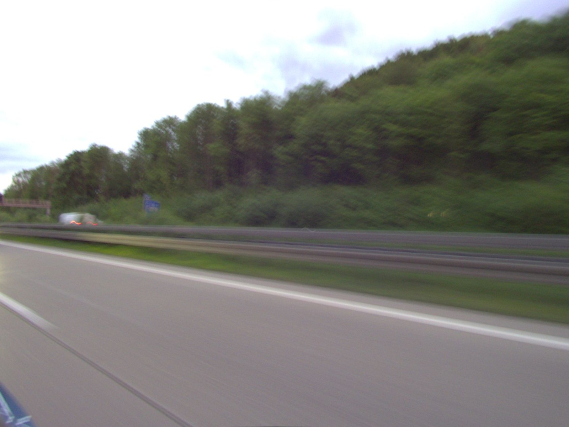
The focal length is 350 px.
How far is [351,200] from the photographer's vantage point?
3853 cm

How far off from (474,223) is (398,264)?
84.3 feet

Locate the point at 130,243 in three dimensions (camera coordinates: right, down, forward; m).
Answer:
(-6.15, 1.17, 13.99)

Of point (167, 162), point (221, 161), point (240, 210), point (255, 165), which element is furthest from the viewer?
point (167, 162)

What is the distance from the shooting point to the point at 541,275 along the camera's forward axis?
5.54m

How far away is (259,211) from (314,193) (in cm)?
911

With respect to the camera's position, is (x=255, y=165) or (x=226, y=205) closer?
(x=226, y=205)

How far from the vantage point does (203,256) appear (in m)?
11.9

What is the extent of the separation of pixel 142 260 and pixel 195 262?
248cm

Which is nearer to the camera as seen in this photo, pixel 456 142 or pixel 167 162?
pixel 456 142

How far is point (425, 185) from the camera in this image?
120ft

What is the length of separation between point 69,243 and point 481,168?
1428 inches

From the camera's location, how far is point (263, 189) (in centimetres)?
5303

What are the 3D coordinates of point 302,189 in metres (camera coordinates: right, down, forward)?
(2.31, -3.09, 46.38)

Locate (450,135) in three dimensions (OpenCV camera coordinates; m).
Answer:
(15.00, -6.92, 32.52)

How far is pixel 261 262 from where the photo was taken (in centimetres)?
998

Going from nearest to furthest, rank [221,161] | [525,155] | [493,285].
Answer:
[493,285] → [525,155] → [221,161]

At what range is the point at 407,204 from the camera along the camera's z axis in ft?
112

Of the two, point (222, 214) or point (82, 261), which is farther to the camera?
point (222, 214)

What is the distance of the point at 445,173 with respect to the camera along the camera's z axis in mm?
35574

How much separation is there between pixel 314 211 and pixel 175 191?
147 ft

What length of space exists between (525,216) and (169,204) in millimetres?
54655

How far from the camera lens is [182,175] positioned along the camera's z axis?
75.6 meters
